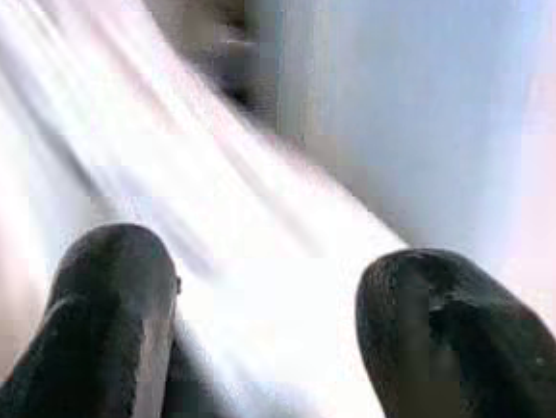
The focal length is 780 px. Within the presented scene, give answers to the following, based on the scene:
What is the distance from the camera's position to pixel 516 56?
13.38 inches

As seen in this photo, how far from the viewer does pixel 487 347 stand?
0.242ft

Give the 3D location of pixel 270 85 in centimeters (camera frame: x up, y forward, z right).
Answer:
(7.9, 49.5, -0.8)

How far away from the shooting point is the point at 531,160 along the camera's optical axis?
357 mm

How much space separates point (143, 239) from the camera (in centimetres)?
9.5

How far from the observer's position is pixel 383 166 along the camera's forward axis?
1.410ft

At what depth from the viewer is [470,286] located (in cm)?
8.5

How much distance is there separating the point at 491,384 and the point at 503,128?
11.64 inches

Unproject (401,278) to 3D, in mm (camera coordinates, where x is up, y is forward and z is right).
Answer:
(-8, 94, 14)

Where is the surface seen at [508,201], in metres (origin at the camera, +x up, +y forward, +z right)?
(0.004, 0.358, 0.102)

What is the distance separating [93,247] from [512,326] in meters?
0.047

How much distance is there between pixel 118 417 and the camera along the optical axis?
0.205ft

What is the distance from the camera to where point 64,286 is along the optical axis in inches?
3.19

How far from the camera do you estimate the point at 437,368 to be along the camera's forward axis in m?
0.078

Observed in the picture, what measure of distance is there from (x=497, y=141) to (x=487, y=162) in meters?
0.011
